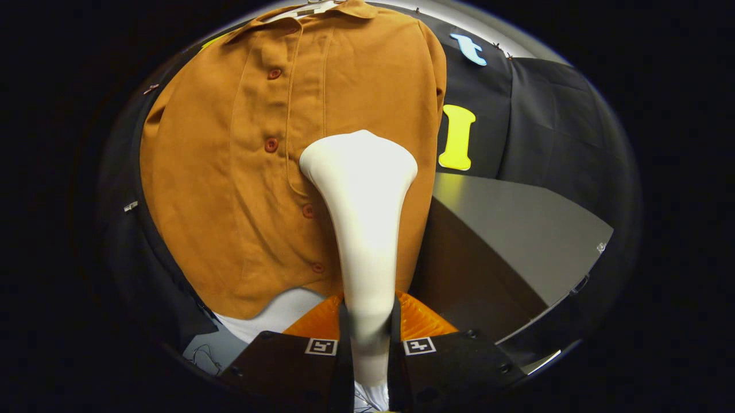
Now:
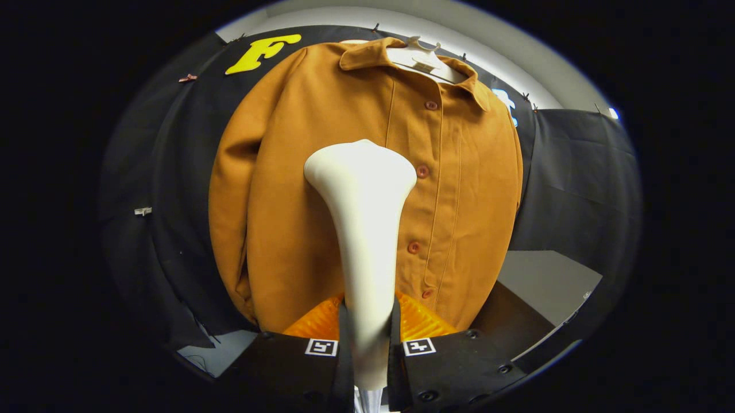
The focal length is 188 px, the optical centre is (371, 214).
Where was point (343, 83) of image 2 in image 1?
[224, 50]
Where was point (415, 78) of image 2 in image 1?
[279, 22]
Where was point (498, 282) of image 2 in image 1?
[433, 201]
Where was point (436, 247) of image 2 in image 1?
[299, 146]
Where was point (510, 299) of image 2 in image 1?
[450, 225]
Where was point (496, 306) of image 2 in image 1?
[436, 238]
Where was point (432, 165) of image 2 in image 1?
[284, 69]
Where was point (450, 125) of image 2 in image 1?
[314, 36]
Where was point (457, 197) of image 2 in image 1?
[320, 88]
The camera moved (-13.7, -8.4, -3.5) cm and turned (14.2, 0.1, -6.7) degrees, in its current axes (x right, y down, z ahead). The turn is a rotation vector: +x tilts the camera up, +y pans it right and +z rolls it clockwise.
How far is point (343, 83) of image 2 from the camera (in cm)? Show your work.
Same point in image 1: (224, 50)
Lens distortion: too large to triangulate
Depth ~ 15.7 cm
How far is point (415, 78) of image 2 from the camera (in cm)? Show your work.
Same point in image 1: (279, 22)
Lens distortion: too large to triangulate
Depth ~ 16.0 cm
